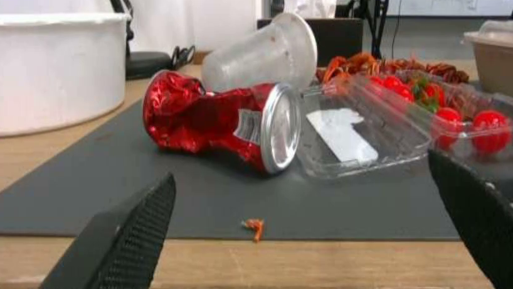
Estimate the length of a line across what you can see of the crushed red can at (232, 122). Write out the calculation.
True span ~ 14.1 cm
Edges: (142, 113), (300, 130)
Apparent span = sqrt((300 - 142)**2 + (130 - 113)**2) = 159 px
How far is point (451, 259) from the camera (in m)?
0.158
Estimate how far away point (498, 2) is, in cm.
234.1
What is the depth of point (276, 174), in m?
0.240
